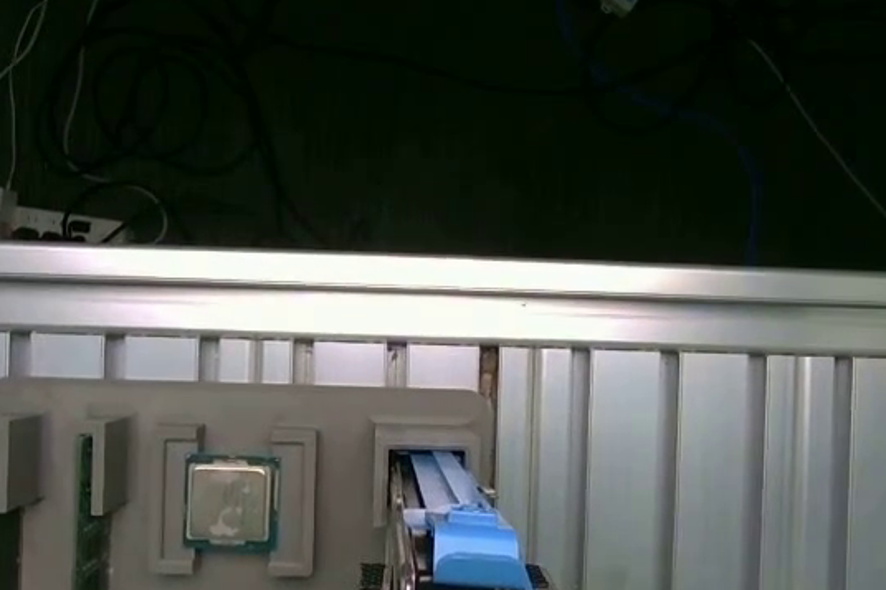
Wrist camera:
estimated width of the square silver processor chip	3.3 cm
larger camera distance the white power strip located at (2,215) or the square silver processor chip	the white power strip
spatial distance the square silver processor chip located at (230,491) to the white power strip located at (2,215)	106.1 cm
